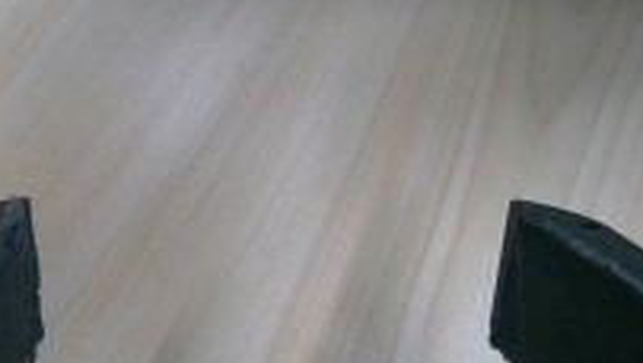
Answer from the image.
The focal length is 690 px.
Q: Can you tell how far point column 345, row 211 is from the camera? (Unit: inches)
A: ~6.2 in
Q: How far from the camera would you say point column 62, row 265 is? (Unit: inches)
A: ~5.5 in
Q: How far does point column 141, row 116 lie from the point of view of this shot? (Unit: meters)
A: ~0.162 m
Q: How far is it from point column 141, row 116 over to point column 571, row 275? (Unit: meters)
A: ~0.106 m
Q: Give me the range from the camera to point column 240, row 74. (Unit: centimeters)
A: ~17.3 cm
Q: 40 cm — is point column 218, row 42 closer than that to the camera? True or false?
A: True
